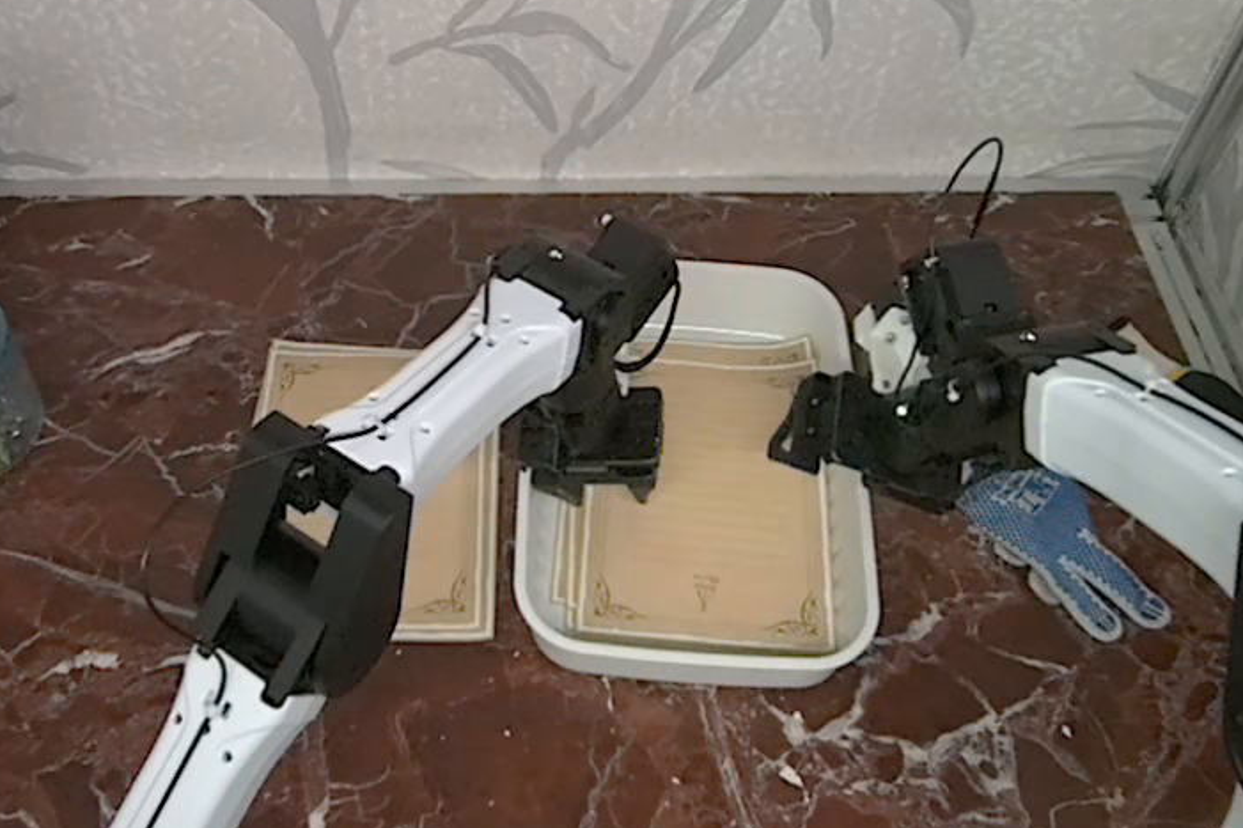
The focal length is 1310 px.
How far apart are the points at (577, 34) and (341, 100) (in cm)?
22.7
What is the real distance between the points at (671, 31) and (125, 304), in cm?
53.7
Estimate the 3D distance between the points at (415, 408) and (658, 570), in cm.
35.8
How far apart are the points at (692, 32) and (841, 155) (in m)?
0.21
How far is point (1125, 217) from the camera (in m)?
1.23
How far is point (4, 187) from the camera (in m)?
1.26
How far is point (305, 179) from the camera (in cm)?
127.1
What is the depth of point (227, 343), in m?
1.12
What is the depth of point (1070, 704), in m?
0.92
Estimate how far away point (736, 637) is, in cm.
94.1
